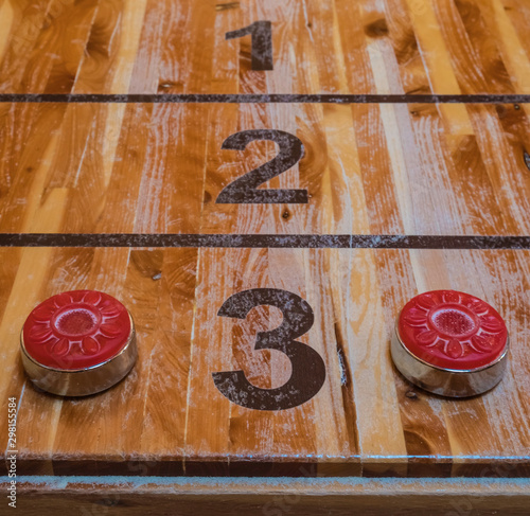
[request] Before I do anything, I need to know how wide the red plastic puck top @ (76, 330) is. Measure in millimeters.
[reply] 53mm
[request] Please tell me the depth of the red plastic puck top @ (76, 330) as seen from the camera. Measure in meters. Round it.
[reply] 0.59m
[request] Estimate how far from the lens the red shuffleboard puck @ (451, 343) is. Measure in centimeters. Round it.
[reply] 58cm
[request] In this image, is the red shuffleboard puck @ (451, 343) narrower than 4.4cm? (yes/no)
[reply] No
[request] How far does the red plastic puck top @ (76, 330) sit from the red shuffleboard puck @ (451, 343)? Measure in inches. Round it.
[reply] 7in
